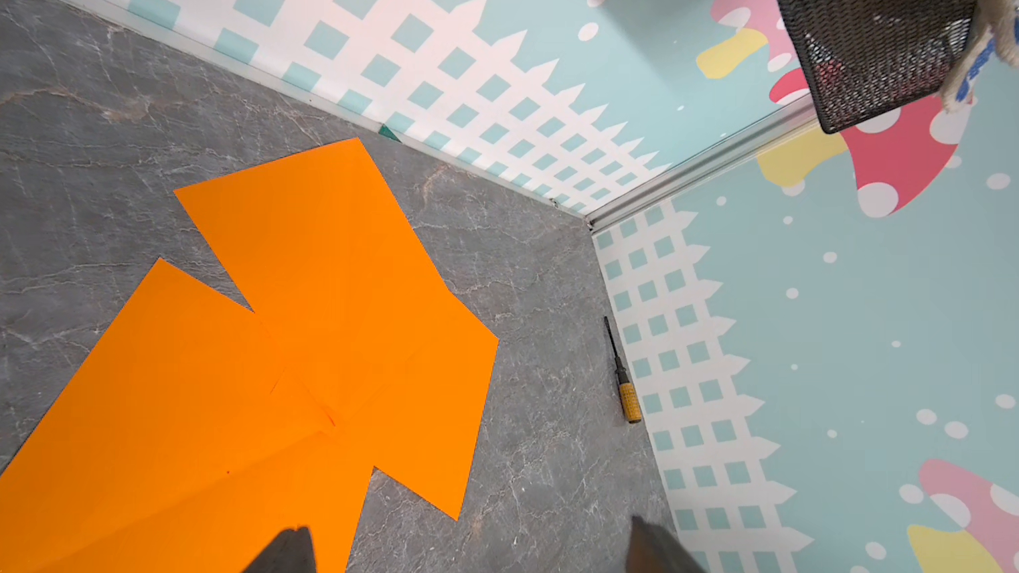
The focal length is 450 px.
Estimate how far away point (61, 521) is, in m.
0.22
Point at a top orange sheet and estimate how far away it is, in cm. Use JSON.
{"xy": [223, 422], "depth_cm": 28.1}
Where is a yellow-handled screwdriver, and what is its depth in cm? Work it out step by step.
Location: (620, 372)
Edges: (606, 317), (635, 423)
Size in the image = √((635 − 606)² + (423 − 317)²) = 110 px
Real size ≈ 16.2 cm
Depth = focal length × real size ÷ size in the image = 450 × 16.2 ÷ 110 = 66.3 cm
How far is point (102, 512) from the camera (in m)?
0.23
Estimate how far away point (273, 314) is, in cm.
32.7
